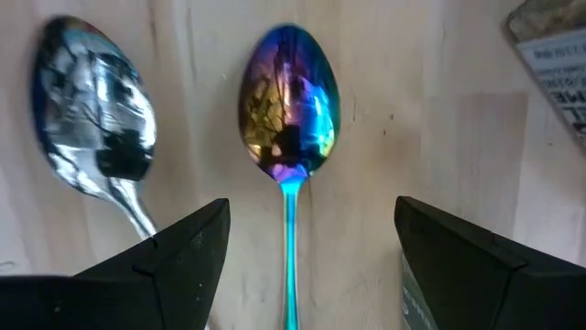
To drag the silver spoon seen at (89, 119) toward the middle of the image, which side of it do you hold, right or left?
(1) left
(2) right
2
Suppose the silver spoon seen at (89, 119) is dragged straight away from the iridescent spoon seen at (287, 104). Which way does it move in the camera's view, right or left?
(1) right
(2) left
2
